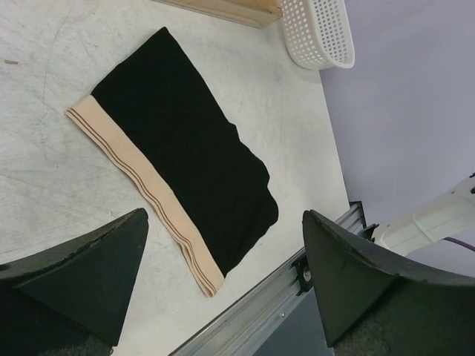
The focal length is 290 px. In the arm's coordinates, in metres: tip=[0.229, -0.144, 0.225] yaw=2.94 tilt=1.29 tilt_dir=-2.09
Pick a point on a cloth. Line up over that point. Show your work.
Cloth: pixel (152, 114)
Where the gripper would land: (75, 234)
Error right in the picture ≈ 0.066 m
Error up in the picture ≈ 0.155 m
Picture right, in the arm's axes = (cos(yaw), sin(yaw)) = (cos(2.94), sin(2.94)) = (-0.980, 0.200)
Picture up, in the arm's axes = (-sin(yaw), cos(yaw)) = (-0.200, -0.980)
Move = error right × picture right + error up × picture up = 0.066 × (-0.980, 0.200) + 0.155 × (-0.200, -0.980) = (-0.096, -0.139) m
Goal = tip + move = (0.229, -0.144) + (-0.096, -0.139) = (0.133, -0.283) m
Length of the move = √((-0.096)² + (-0.139)²) = 0.169 m
Lined up before the move (within 0.02 m)? 0.169 ≥ 0.02, so no
